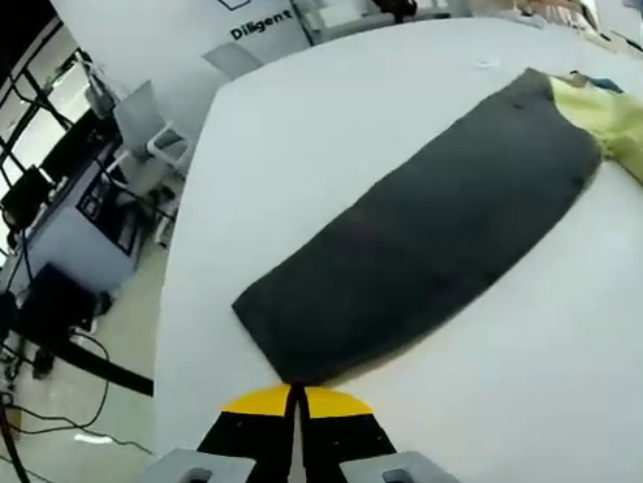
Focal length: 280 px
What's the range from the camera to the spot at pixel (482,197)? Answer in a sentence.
Looking through the camera, the spot at pixel (482,197) is about 15.6 cm away.

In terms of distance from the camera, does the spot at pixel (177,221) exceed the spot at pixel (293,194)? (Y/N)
Y

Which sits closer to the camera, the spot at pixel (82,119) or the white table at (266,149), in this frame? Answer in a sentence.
Between the white table at (266,149) and the spot at pixel (82,119), the nearer to the camera turns out to be the white table at (266,149).

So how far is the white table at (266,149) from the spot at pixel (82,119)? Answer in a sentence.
In the real scene, the white table at (266,149) and the spot at pixel (82,119) are separated by 297.2 cm, point to point.

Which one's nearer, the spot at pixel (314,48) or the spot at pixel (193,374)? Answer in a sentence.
Depth-wise, of the spot at pixel (314,48) and the spot at pixel (193,374), the nearer is the spot at pixel (193,374).

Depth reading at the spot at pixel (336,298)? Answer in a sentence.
Measured from the camera, the spot at pixel (336,298) is 14.7 cm away.

